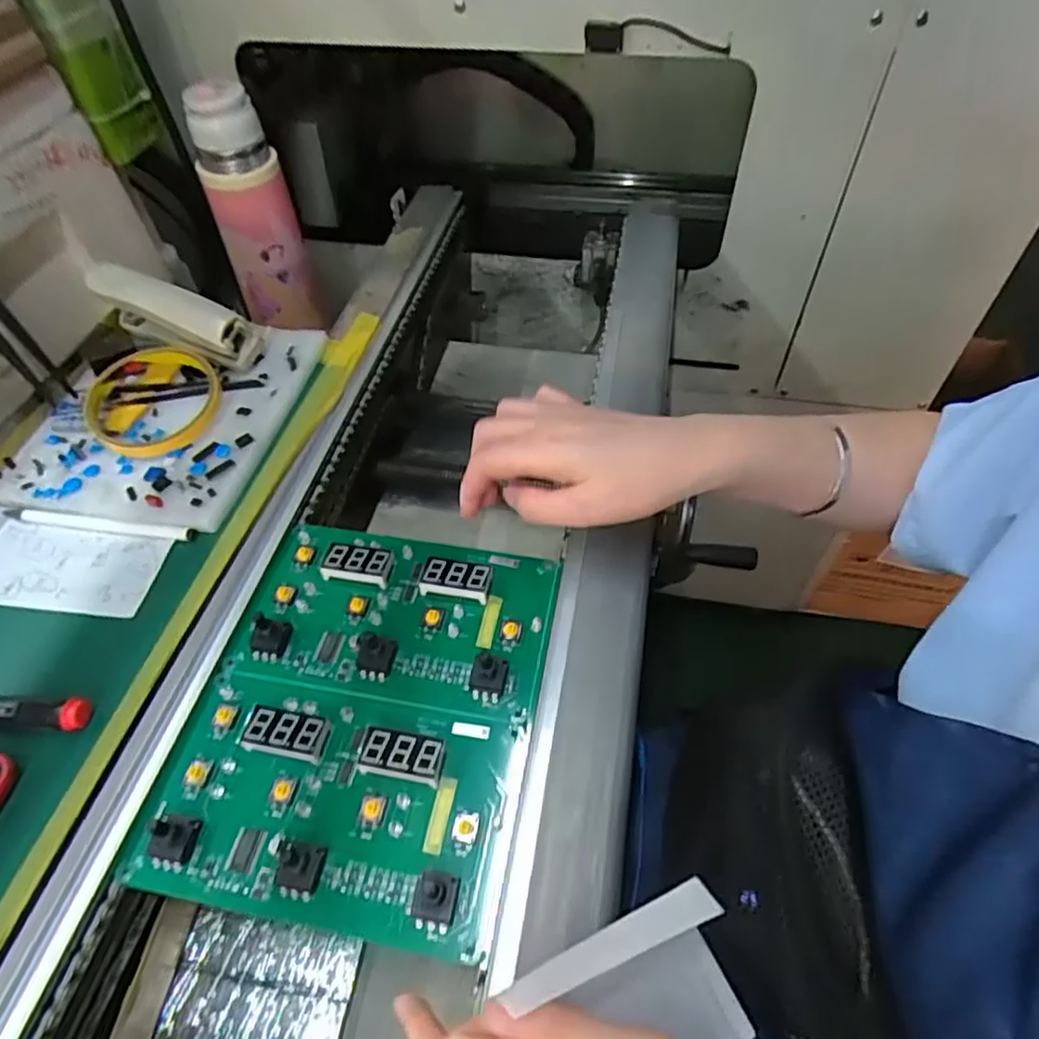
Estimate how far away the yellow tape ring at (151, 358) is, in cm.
44.1
